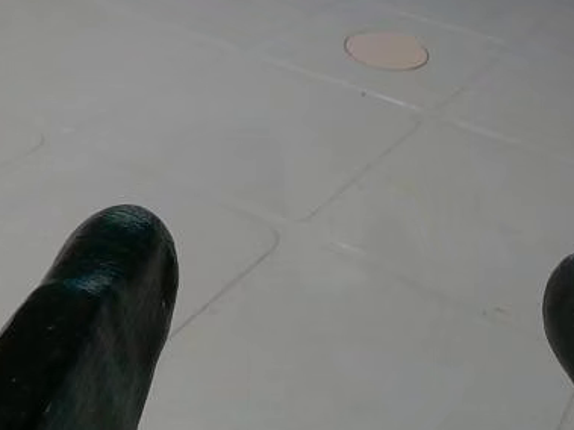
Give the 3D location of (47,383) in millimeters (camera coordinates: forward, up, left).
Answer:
(62, -17, 24)

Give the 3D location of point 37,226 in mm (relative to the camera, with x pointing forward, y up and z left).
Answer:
(209, -4, 82)

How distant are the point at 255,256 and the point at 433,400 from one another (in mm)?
74

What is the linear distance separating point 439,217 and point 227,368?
0.10 m

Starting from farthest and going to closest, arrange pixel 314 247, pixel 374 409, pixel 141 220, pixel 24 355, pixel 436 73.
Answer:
pixel 436 73, pixel 314 247, pixel 374 409, pixel 141 220, pixel 24 355

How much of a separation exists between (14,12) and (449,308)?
270 millimetres

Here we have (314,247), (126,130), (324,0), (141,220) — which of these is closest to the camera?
(141,220)

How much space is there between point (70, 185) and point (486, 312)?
0.497 feet

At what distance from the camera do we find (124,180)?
230 mm

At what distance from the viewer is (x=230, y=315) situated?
186mm

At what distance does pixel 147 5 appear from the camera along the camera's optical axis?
1.155 feet

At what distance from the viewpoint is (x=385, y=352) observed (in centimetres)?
17.9

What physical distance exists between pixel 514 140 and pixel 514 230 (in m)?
0.07

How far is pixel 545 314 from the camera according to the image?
0.339 ft

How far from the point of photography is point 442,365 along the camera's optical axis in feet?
0.58

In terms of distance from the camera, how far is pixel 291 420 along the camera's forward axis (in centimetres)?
16.0

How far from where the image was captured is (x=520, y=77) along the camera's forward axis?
0.33m

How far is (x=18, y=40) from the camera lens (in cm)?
30.6

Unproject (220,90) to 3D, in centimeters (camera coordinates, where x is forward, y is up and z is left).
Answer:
(28.7, 5.7, 3.0)

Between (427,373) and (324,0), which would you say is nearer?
(427,373)

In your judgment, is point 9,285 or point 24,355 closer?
point 24,355

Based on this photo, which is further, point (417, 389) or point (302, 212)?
point (302, 212)

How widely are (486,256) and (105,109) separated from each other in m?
0.17
